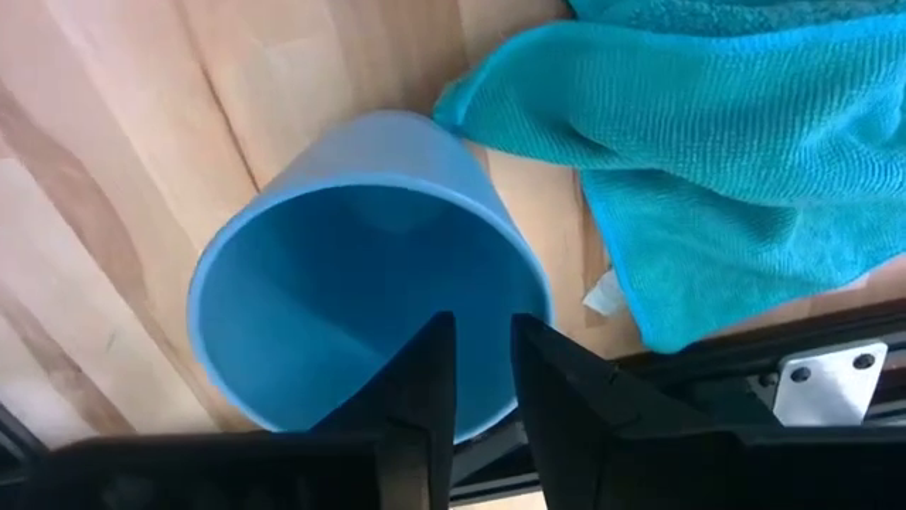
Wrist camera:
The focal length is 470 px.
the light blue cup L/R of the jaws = left
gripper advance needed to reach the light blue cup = 86 mm
